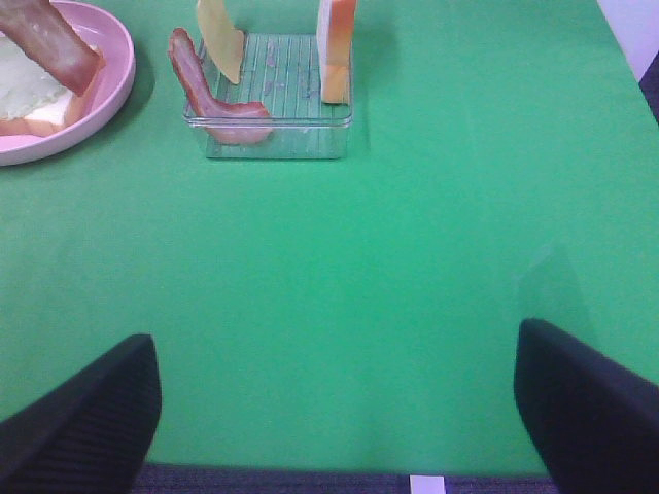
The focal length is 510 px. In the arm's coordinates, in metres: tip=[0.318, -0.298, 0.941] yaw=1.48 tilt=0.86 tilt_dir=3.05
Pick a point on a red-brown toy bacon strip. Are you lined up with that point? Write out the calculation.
Red-brown toy bacon strip: at (33, 23)
Where the gripper would land, going straight down: (321, 452)
Gap right in the picture: about -0.232 m
Gap up in the picture: about 0.319 m
Picture right, in the arm's axes = (cos(yaw), sin(yaw)) = (cos(1.48), sin(1.48)) = (0.091, 0.996)
Picture up, in the arm's axes = (-sin(yaw), cos(yaw)) = (-0.996, 0.091)
Move = gap right * picture right + gap up * picture up = -0.232 * (0.091, 0.996) + 0.319 * (-0.996, 0.091) = (-0.339, -0.202) m
New position = tip + move = (0.318, -0.298) + (-0.339, -0.202) = (-0.021, -0.500) m
Length of the move = sqrt((-0.339)^2 + (-0.202)^2) = 0.395 m
Lined up (within 0.02 m)? 0.395 >= 0.02, so no
